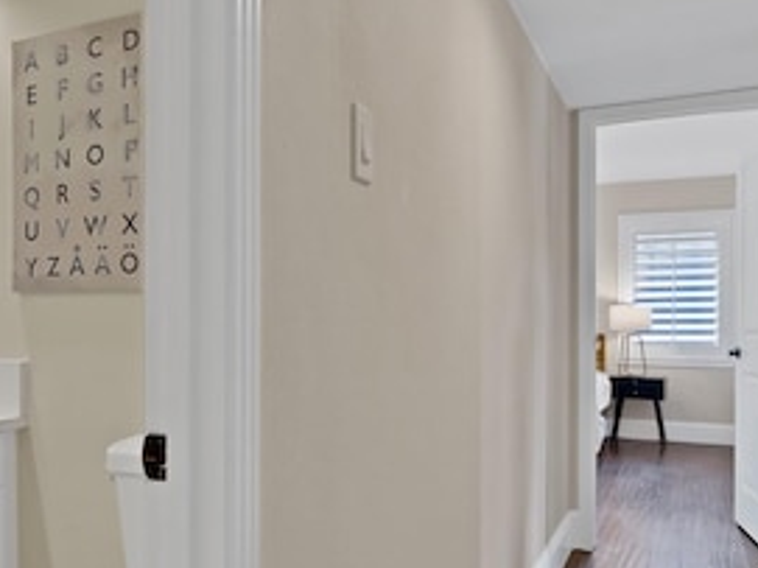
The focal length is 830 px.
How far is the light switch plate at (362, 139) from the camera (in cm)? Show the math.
Endpoints: (361, 102), (362, 184)
True size ≈ 14.2 cm
Size in pixels = √((362 - 361)² + (184 - 102)²) = 82 px
Distance from the camera = focal length · true size / size in pixels = 830 · 14.2 / 82 = 143.7 cm
